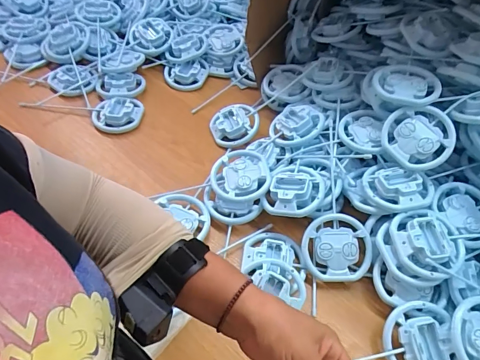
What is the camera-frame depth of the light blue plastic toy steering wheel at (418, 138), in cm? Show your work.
Edge pixels: (381, 139), (456, 139)
Physical span across the line of sight ≈ 11.8 cm
Span in the image = 456 − 381 = 75 px
Focal length ≈ 370 px
Distance from the camera = focal length × physical span ÷ span in the image = 370 × 11.8 ÷ 75 = 58.2 cm
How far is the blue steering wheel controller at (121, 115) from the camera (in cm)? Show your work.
Edge pixels: (91, 115), (143, 115)
Physical span across the line of sight ≈ 10.8 cm
Span in the image = 143 − 91 = 52 px
Distance from the camera = focal length × physical span ÷ span in the image = 370 × 10.8 ÷ 52 = 76.8 cm
